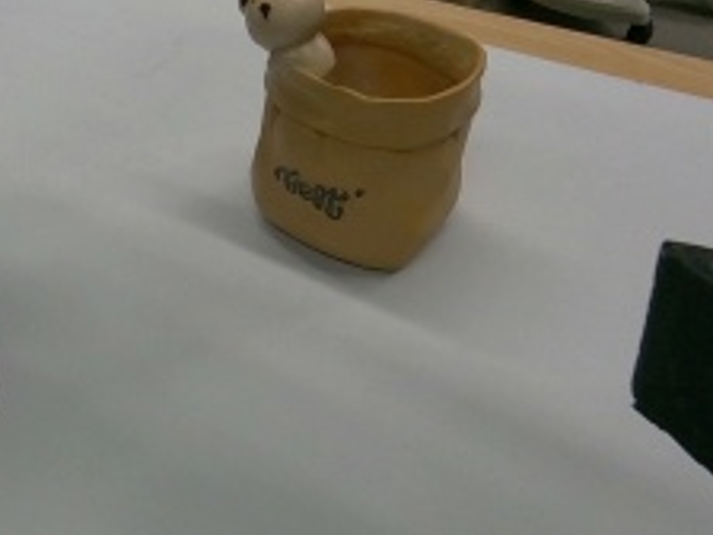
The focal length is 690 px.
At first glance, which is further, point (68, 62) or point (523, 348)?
point (68, 62)

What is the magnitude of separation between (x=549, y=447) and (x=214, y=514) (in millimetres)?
103

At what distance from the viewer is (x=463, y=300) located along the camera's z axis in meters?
0.268

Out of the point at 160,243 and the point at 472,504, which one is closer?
the point at 472,504

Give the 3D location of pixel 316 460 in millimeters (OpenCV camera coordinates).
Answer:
(-13, 58, 212)

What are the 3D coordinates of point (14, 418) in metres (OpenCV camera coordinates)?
(-0.109, 0.049, 0.210)

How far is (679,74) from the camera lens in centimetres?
45.3

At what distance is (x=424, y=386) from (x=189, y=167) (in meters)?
0.154

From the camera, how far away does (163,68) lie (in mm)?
386

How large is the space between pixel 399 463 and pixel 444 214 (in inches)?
4.12

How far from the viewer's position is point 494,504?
0.209m

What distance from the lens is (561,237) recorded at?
0.300m

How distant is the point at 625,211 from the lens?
1.036 feet

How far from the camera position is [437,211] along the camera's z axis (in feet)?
0.889

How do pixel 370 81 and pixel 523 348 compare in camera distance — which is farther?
pixel 370 81

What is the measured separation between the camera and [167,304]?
253mm

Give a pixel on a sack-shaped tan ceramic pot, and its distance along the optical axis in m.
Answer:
(370, 138), 0.233 m

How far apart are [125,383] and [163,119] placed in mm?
169
